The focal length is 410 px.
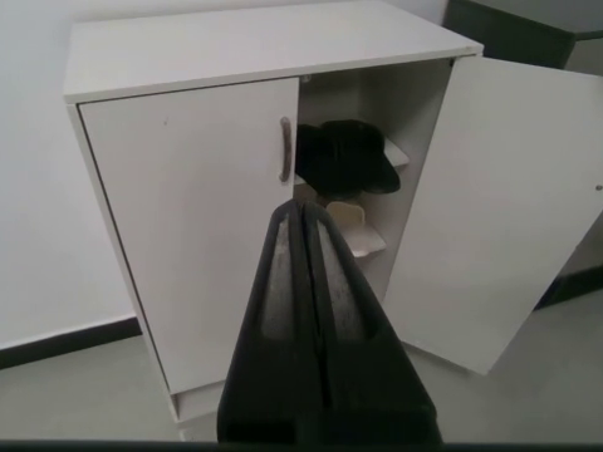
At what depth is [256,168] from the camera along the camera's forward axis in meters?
0.494

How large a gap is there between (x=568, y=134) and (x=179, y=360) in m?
0.644

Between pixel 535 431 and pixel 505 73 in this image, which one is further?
pixel 535 431

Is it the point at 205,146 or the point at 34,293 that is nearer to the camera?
the point at 205,146

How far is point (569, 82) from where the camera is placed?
0.495m

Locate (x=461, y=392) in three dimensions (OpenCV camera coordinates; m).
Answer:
(0.363, 0.381, 0.971)

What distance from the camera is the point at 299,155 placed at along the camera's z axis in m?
0.637

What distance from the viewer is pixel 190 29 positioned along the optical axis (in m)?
0.519

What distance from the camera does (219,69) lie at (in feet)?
1.360

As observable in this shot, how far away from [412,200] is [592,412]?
72.7cm

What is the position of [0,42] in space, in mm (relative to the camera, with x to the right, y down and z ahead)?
(-406, -249, 528)

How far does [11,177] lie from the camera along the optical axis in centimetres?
63.8

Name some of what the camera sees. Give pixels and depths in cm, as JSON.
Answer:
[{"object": "cabinet", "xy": [243, 45], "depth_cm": 47.2}]

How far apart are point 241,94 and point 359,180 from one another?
0.239m

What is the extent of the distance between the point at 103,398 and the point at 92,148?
688 millimetres

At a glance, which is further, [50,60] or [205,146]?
[50,60]

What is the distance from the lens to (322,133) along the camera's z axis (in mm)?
677

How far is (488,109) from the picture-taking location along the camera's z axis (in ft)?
1.789
